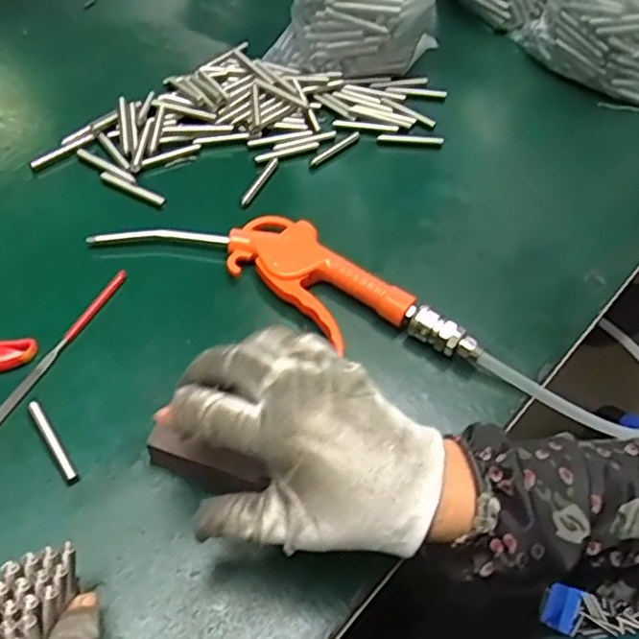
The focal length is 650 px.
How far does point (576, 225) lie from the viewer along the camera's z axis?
672mm

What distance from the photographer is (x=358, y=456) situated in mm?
291

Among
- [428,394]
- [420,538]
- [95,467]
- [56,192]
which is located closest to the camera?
[420,538]

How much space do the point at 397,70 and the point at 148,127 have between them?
249 mm

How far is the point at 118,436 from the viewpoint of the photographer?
1.278ft

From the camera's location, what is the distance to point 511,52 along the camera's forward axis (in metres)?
0.706

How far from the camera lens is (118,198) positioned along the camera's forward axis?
50.9cm

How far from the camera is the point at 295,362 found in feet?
1.012

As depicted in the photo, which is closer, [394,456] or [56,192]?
[394,456]

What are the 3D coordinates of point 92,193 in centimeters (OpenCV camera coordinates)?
(-18.0, -10.0, 51.3)

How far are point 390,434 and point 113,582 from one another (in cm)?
16.9

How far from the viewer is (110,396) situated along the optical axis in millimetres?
406

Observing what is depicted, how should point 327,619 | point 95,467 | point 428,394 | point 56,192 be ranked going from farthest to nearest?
point 56,192, point 428,394, point 95,467, point 327,619

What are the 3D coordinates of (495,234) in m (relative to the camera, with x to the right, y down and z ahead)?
(0.141, -0.068, 0.519)

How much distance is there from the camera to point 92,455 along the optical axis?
379 mm

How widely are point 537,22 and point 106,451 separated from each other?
0.596 metres

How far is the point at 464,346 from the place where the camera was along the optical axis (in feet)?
1.418

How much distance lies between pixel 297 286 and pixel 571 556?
9.37 inches

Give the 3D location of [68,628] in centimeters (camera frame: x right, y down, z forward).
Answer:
(-11.3, 14.0, 29.2)

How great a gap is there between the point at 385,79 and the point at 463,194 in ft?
0.520

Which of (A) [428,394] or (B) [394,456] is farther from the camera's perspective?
(A) [428,394]

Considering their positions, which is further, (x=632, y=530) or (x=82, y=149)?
(x=82, y=149)

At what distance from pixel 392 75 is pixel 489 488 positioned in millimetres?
451
